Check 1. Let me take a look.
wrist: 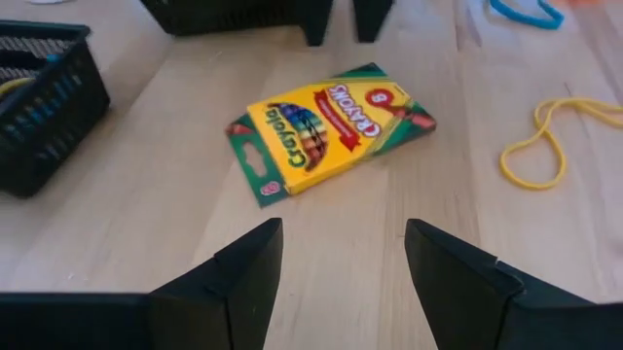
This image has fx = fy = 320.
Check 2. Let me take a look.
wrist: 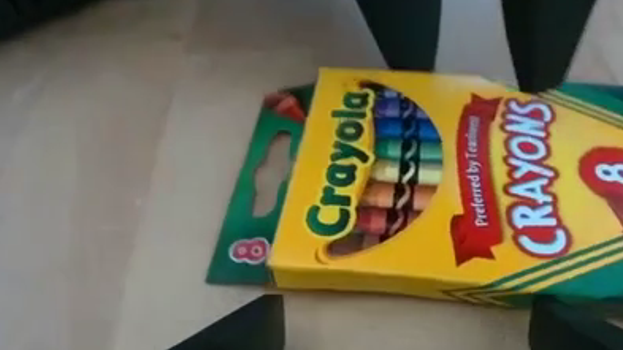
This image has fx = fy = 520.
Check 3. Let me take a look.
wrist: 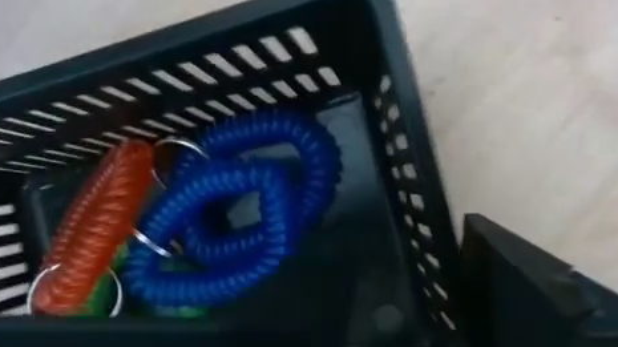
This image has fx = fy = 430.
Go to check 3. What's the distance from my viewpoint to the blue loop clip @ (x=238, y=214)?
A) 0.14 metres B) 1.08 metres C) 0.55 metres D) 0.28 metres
A
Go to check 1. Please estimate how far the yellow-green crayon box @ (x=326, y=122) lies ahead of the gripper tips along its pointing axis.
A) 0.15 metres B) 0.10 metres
B
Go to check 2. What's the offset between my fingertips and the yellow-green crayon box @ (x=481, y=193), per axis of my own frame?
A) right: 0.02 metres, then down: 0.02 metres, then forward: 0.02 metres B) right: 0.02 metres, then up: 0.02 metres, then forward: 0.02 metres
B
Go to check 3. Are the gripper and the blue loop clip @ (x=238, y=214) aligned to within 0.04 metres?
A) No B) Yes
A
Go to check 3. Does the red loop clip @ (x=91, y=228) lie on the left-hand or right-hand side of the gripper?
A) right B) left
B
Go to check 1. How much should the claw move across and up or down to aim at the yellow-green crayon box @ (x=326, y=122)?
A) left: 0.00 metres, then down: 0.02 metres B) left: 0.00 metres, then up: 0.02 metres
B
